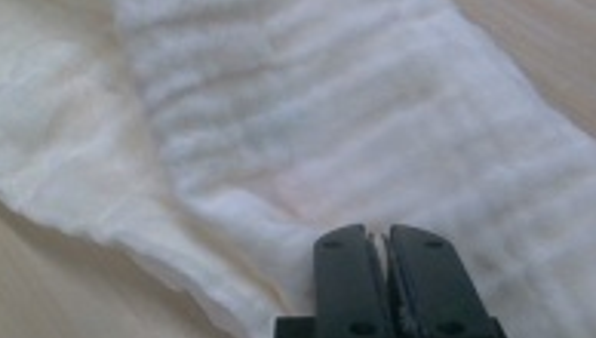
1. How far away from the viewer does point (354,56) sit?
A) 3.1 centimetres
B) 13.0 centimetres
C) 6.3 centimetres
B)
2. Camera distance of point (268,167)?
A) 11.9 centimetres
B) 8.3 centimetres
A)
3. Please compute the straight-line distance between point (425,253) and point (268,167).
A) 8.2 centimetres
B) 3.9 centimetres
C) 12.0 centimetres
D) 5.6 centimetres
B)
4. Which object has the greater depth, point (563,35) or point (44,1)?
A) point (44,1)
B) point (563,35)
A)
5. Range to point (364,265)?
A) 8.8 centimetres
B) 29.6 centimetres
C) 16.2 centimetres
A)
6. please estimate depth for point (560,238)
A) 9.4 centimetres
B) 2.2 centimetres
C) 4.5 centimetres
A)
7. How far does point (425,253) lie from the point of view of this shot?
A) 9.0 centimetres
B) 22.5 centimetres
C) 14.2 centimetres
A)
